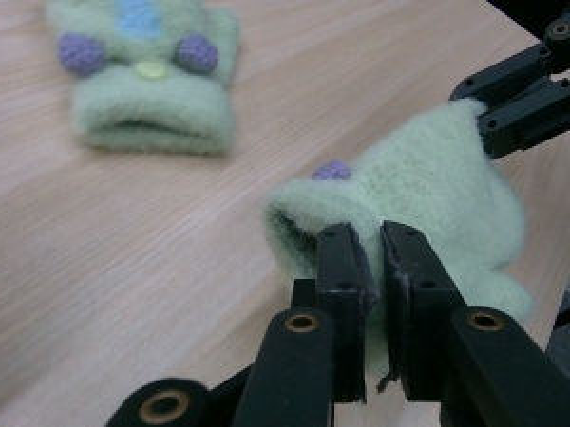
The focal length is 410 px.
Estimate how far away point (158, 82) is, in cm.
16.1
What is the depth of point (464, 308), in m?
0.072
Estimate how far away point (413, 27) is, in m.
0.303
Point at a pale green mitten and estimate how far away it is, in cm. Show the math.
Location: (149, 50)
Edges: (78, 76), (230, 76)
Apparent size = 230 - 78 = 152 px
Physical size ~ 6.2 cm
Distance from the camera = focal length * physical size / apparent size = 410 * 6.2 / 152 = 16.7 cm
